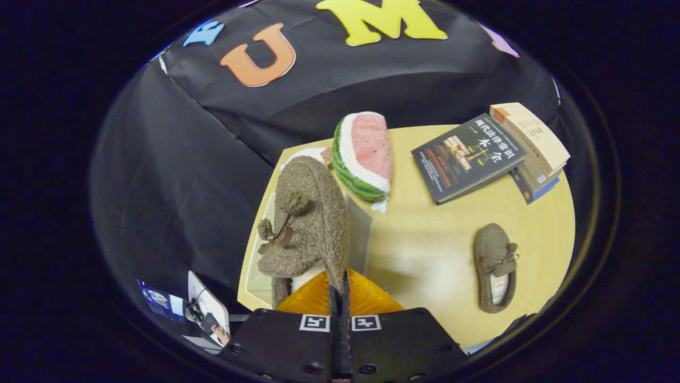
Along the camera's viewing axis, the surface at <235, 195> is 0.86 metres out.
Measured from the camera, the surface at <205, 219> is 0.71 metres away.
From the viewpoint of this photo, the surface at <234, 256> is 0.87 metres away.
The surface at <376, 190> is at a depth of 0.37 metres.
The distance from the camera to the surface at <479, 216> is 0.30 metres.
